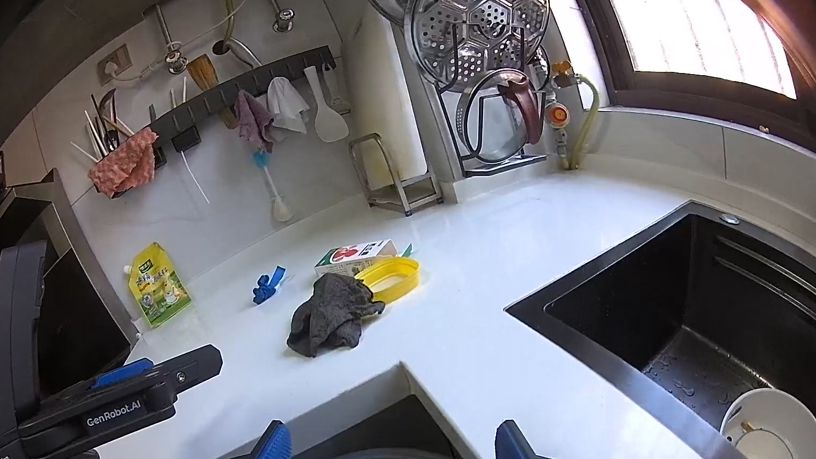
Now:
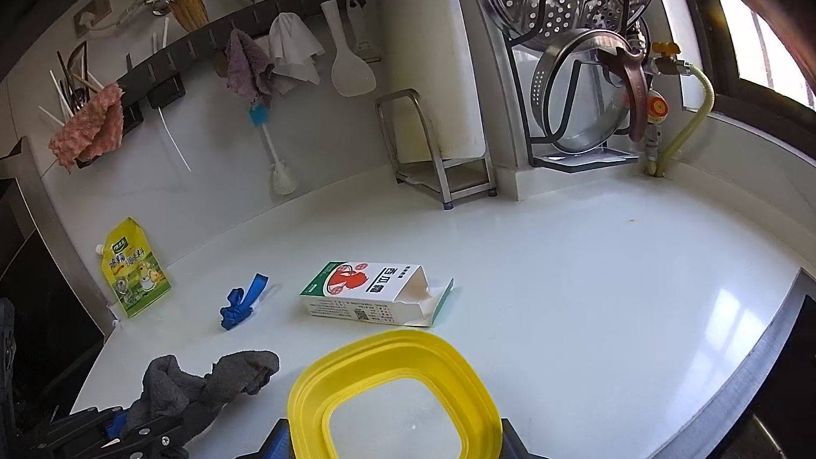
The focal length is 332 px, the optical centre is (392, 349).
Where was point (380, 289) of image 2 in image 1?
[367, 253]
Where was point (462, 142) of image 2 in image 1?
[412, 166]
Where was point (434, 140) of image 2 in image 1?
[393, 166]
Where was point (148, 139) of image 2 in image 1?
[170, 177]
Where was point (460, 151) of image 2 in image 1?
[411, 172]
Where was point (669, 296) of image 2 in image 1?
[555, 230]
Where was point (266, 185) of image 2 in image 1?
[268, 214]
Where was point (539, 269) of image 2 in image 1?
[467, 234]
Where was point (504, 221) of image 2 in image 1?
[447, 215]
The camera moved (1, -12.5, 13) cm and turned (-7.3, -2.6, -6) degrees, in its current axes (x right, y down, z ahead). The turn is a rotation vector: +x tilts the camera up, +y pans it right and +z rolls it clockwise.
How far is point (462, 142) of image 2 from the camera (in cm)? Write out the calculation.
Same point in image 1: (412, 166)
Lens distortion: too large to triangulate
Depth: about 29.9 cm
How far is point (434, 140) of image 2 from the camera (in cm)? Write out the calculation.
Same point in image 1: (393, 166)
Lens distortion: too large to triangulate
Depth: about 33.8 cm
